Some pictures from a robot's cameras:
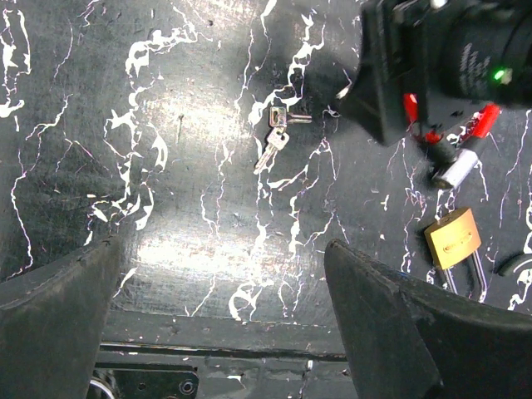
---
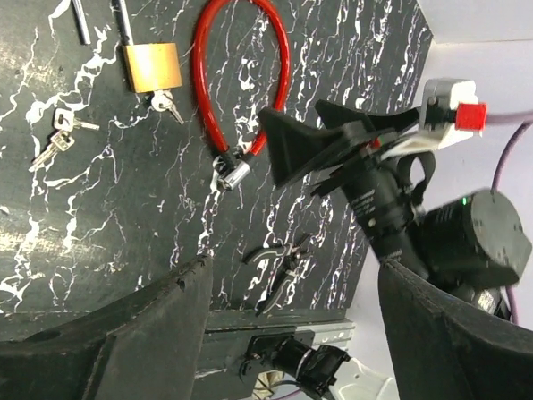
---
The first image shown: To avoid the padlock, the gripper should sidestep left.
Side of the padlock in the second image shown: left.
